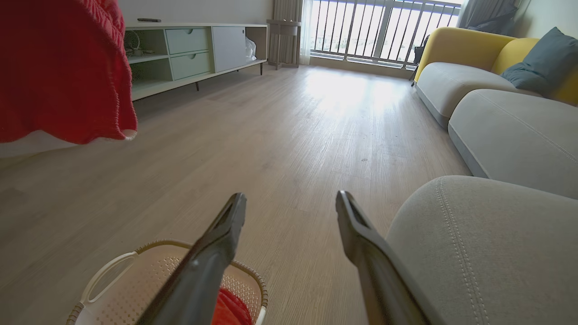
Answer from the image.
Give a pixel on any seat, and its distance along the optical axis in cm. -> (474, 244), 29.1 cm
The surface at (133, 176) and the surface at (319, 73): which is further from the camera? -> the surface at (319, 73)
